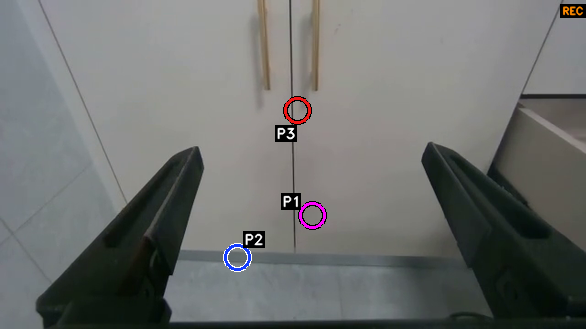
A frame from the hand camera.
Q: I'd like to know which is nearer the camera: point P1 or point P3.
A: Point P3.
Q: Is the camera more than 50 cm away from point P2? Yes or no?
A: Yes.
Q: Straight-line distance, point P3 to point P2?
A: 51.6 cm.
